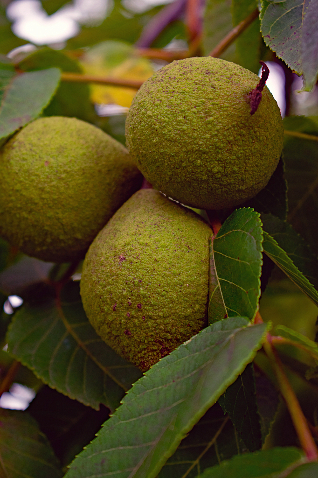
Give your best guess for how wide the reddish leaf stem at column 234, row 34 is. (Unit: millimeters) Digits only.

4

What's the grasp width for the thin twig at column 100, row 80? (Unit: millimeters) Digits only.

3

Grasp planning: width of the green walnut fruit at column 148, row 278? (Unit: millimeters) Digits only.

53

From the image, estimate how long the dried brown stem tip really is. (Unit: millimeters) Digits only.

16

